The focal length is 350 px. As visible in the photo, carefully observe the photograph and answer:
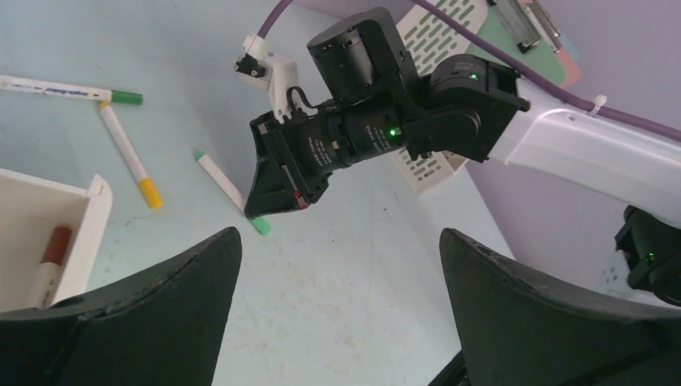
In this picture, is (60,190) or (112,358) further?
(60,190)

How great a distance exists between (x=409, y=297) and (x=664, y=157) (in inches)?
13.97

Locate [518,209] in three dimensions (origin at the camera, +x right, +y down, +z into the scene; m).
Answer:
(0.425, 0.037, 0.828)

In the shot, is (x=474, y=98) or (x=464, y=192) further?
(x=464, y=192)

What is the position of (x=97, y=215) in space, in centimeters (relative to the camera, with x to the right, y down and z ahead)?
(-17.5, 1.5, 24.5)

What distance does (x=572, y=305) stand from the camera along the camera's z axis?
0.222 ft

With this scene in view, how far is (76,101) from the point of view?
343 millimetres

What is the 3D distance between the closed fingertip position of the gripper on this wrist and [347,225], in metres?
0.36

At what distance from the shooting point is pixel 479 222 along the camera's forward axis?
772mm

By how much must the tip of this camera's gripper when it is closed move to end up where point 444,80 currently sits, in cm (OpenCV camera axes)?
(8.3, -10.8, 12.3)

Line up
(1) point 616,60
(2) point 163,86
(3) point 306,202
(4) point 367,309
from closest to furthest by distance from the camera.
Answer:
(3) point 306,202 < (2) point 163,86 < (4) point 367,309 < (1) point 616,60

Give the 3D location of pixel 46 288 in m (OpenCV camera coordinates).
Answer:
(-0.221, 0.070, 0.255)

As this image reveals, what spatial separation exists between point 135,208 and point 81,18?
0.23m

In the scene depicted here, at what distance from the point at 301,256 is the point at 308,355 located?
11.4 centimetres

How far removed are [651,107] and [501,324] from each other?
79.2 cm

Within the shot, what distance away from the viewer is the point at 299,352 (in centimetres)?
37.5

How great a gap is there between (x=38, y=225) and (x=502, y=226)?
0.87 meters

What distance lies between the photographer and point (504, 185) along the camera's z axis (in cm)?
84.0

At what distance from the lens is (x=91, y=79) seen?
363 mm

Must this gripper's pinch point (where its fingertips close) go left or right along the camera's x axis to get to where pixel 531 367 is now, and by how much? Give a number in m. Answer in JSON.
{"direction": "right", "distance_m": 0.044}

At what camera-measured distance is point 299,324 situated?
0.39 metres

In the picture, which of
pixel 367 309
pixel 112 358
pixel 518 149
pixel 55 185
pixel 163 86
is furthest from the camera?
pixel 367 309

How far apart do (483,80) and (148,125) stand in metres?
0.34

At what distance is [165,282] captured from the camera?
3.45 inches

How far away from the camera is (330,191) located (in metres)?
0.52

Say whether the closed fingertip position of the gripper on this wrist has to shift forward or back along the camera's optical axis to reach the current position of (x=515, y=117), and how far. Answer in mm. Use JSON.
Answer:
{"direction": "forward", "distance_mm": 112}
